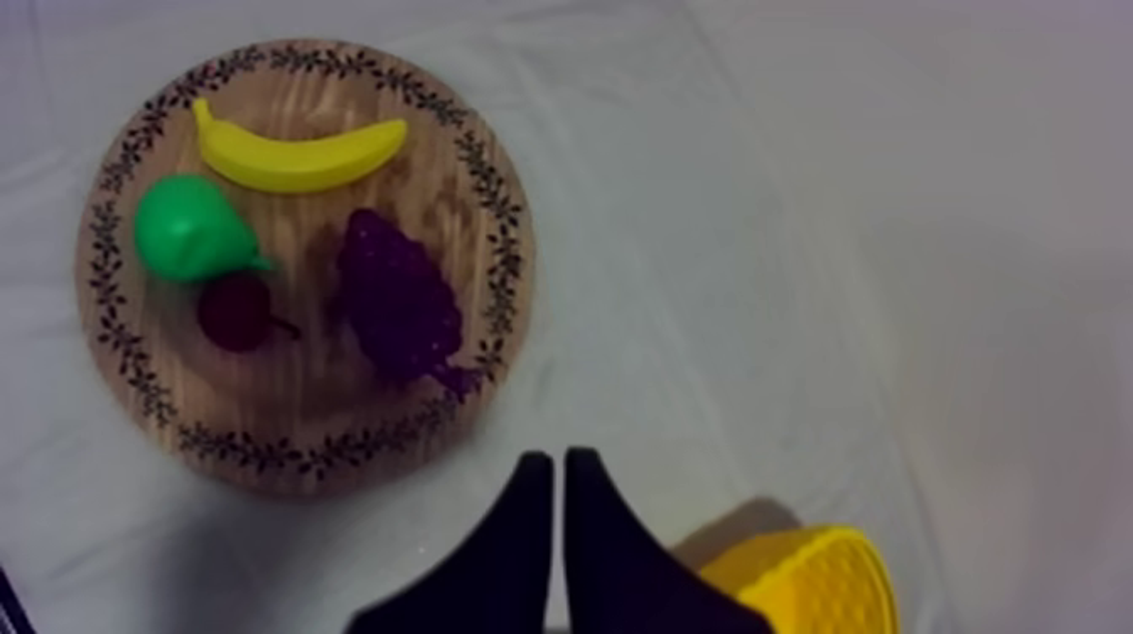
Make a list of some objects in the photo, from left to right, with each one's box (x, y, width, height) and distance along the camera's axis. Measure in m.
round wooden board: [76, 40, 458, 456]; 0.363 m
green toy pear: [135, 174, 135, 108]; 0.304 m
yellow toy banana: [192, 99, 216, 95]; 0.347 m
dark red toy cherry: [197, 271, 103, 81]; 0.322 m
purple toy grapes: [337, 209, 133, 187]; 0.357 m
yellow plastic basket: [700, 526, 200, 108]; 0.460 m

